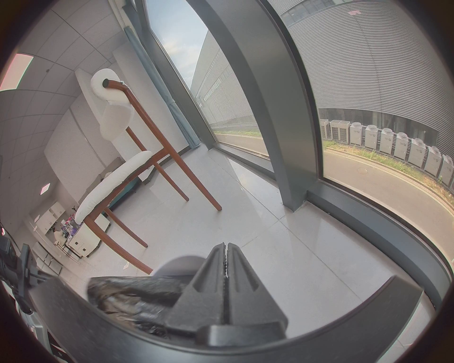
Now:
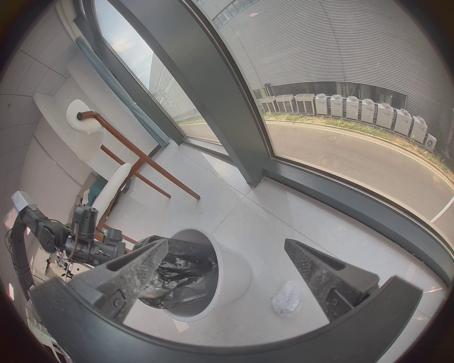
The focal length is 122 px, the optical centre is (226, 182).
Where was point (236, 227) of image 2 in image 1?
[260, 257]
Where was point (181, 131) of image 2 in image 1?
[214, 137]
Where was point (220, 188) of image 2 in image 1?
[247, 204]
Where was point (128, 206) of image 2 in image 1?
[144, 198]
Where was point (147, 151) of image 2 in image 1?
[177, 149]
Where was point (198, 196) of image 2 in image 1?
[220, 207]
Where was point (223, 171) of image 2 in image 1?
[254, 185]
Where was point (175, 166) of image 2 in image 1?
[201, 170]
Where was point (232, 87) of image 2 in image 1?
[293, 81]
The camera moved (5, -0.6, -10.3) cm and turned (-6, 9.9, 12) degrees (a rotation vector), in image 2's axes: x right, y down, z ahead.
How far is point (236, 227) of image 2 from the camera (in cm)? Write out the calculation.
In image 1: (260, 257)
Lens distortion: too large to triangulate
Estimated depth ≈ 49.9 cm
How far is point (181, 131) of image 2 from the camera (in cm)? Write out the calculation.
In image 1: (214, 137)
Lens distortion: small
Corrected for the turn = (214, 137) rotated by (6, -9.9, -12) degrees = (180, 126)
Shift in y = 126 - 131 = -5 px, too small to triangulate
Estimated depth ≈ 157.9 cm
